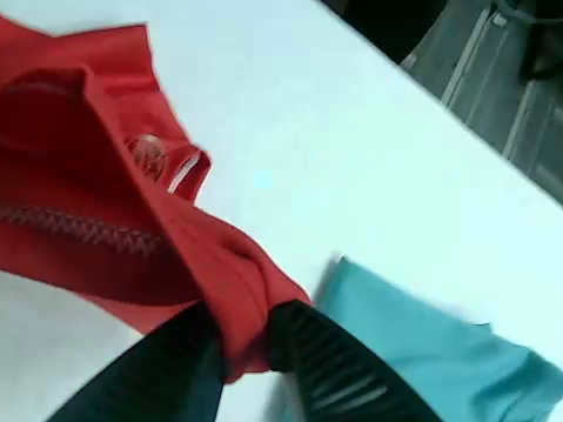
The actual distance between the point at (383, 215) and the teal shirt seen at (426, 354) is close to 10 cm.
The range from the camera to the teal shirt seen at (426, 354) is 33 cm.
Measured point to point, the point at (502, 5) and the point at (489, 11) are 6 cm apart.
